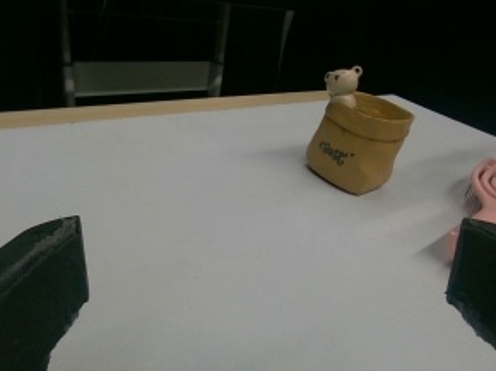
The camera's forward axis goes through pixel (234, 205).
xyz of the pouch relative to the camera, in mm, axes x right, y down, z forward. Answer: (111, -54, 331)
